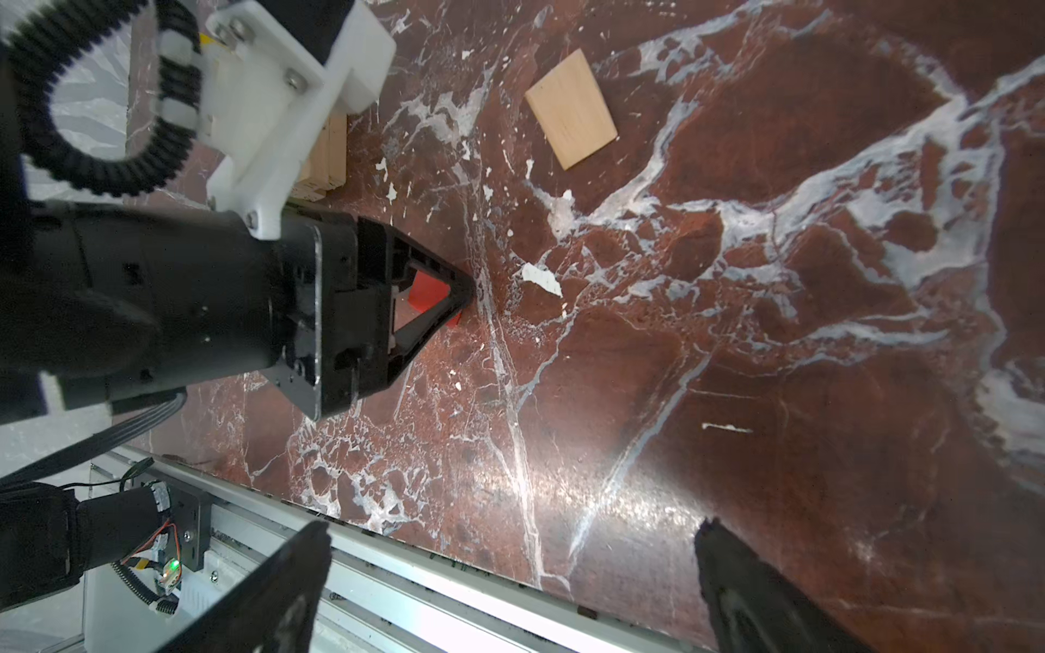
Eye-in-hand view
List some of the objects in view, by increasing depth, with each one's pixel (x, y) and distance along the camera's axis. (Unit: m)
- wooden block: [569, 104], 0.174 m
- wooden block: [318, 178], 0.267 m
- wooden block: [334, 147], 0.279 m

